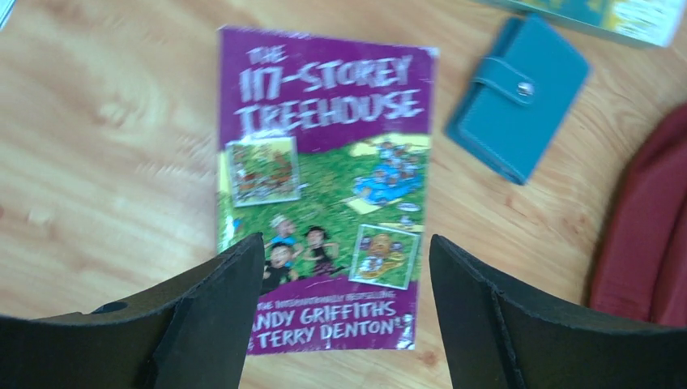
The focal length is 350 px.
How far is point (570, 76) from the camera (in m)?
0.26
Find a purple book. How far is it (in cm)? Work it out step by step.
Pixel: (325, 162)
Edges: (309, 350), (328, 39)
Apparent span = sqrt((328 - 309)**2 + (350 - 39)**2) = 312 px
Physical span ~ 19.4 cm
Depth = focal length * physical span / apparent span = 350 * 19.4 / 312 = 21.8 cm
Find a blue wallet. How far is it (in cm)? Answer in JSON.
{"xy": [519, 97], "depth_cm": 24.8}
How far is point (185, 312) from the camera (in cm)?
7.5
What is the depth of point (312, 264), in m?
0.22
